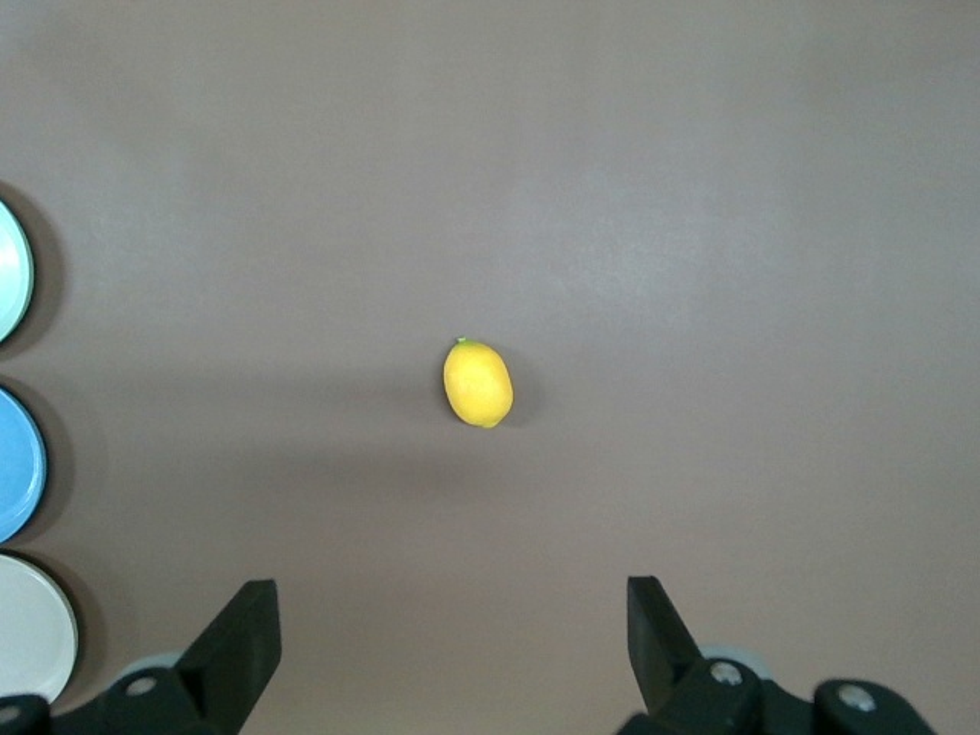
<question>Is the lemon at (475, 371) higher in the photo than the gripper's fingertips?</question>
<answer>Yep.</answer>
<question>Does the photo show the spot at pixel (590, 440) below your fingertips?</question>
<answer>Nope.</answer>
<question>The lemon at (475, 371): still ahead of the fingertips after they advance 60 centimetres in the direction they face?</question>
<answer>Nope.</answer>
